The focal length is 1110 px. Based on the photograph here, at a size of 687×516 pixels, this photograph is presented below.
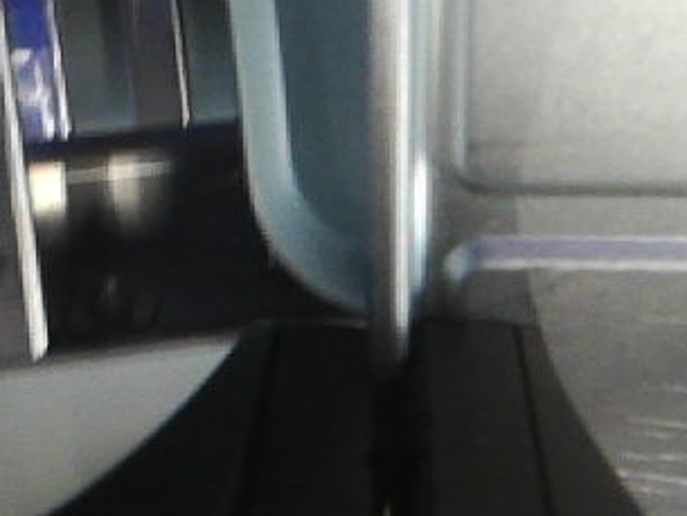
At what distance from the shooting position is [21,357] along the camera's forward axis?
0.249 m

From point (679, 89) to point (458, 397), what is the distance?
0.047 metres

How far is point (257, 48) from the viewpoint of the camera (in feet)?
0.628

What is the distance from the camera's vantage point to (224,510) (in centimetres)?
8.0

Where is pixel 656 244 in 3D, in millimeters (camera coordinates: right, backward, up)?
(36, -128, 2)

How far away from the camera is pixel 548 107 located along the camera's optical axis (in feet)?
0.397

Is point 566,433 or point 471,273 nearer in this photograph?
point 566,433

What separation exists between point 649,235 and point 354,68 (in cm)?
8.9

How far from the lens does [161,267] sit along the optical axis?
24.8 centimetres

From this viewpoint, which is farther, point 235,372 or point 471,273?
point 471,273

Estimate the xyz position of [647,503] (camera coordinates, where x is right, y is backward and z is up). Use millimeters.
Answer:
(40, -151, -32)

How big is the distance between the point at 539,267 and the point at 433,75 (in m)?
0.027

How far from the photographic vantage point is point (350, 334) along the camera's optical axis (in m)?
0.112

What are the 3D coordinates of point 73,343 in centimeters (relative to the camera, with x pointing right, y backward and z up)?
(-6.0, -25.0, -1.9)

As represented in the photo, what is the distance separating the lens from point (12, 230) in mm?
237

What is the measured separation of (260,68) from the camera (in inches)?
7.53

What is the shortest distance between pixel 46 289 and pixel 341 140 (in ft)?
0.270

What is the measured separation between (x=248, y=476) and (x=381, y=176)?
3.8 cm

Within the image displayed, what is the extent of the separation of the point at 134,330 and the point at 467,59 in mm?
151

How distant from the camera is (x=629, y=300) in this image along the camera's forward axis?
132 mm

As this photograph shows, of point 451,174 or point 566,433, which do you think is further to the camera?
point 451,174
